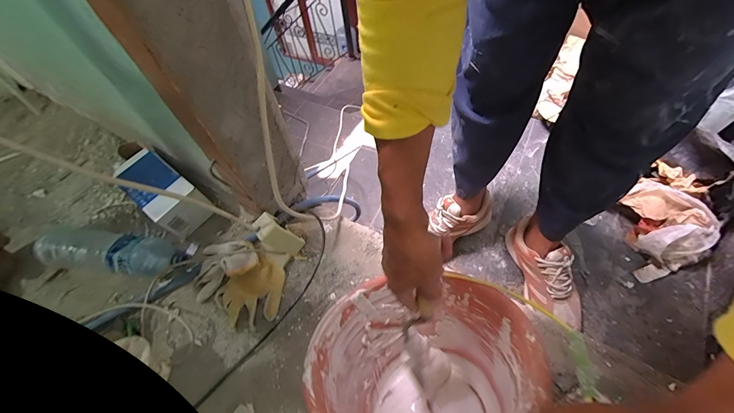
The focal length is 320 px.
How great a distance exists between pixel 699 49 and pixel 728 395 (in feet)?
1.265

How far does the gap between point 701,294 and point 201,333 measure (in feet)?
3.603

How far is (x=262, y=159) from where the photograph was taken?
2.056 ft

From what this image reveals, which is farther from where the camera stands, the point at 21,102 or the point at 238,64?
the point at 21,102

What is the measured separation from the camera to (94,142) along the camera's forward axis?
96.6 cm

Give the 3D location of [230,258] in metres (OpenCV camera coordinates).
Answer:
(-0.289, 0.110, 0.682)

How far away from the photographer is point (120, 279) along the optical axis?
0.706 m

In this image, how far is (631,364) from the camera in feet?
1.859

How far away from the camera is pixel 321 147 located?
5.360 ft

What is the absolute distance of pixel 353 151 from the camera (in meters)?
1.626

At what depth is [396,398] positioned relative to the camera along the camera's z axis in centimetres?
54.2

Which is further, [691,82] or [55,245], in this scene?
[55,245]

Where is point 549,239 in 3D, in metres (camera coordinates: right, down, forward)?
(0.393, 0.071, 0.694)

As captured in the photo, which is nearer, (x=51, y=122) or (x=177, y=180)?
(x=177, y=180)

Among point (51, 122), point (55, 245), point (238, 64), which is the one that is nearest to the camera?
point (238, 64)

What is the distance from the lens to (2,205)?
85.4 cm

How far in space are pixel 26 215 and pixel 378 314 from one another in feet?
3.106

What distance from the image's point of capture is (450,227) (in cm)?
77.9

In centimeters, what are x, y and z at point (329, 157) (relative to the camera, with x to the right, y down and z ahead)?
(-19.1, -24.9, 163.2)

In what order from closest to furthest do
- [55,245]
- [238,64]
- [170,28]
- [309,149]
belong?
[170,28]
[238,64]
[55,245]
[309,149]

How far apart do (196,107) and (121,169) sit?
413 mm

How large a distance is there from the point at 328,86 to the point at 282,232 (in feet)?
7.866

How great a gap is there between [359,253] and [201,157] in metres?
0.377
